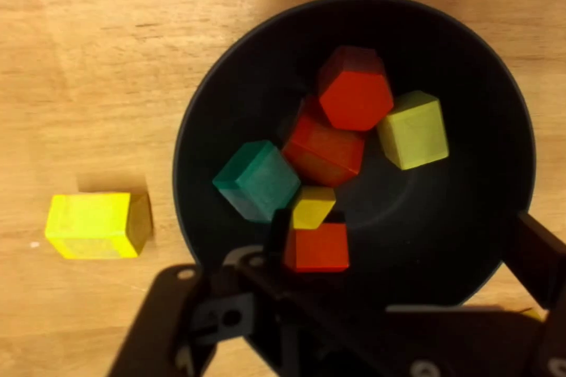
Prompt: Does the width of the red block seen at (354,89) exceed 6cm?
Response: Nope.

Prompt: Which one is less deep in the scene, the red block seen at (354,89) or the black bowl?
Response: The red block.

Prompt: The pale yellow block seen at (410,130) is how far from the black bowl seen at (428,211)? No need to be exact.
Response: Around 6cm.

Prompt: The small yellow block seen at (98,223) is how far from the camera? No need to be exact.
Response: Around 21cm.

